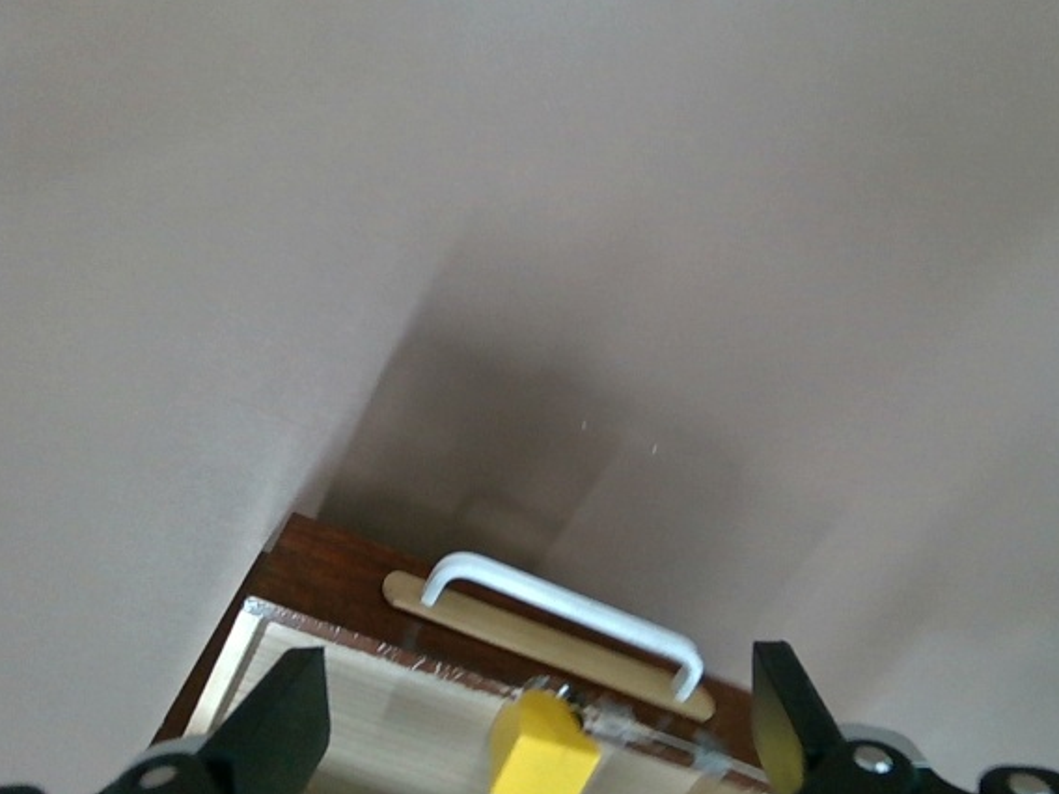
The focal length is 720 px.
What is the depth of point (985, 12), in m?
0.428
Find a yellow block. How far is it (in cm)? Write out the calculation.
Pixel: (541, 753)
Edges: (491, 738), (596, 764)
Span in pixels = sqrt((596 - 491)^2 + (764 - 738)^2) = 108 px
Real span ≈ 6.5 cm
Depth = focal length * real span / span in pixels = 720 * 6.5 / 108 = 43.3 cm
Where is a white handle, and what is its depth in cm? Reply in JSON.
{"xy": [459, 567], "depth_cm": 37.1}
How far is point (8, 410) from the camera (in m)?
0.464
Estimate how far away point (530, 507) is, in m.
0.529
